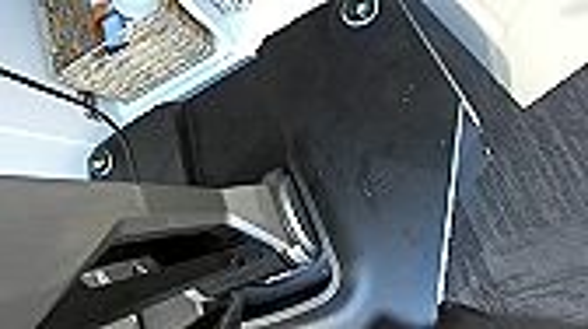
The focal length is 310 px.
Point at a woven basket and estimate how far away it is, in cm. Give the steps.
Pixel: (169, 40)
Edge pixels: (50, 50), (211, 50)
Size in the image = 211 − 50 = 161 px
True size ≈ 36.4 cm
Distance from the camera = focal length × true size ÷ size in the image = 310 × 36.4 ÷ 161 = 70.1 cm
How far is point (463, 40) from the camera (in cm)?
58.6
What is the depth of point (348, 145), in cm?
42.8
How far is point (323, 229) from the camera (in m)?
0.388
